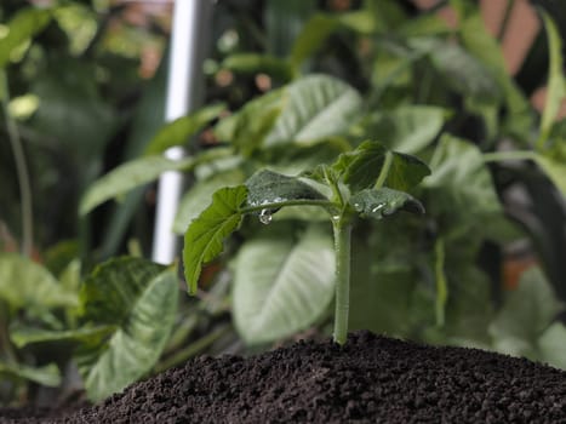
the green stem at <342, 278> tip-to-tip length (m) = 0.061
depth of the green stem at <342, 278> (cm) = 60.0
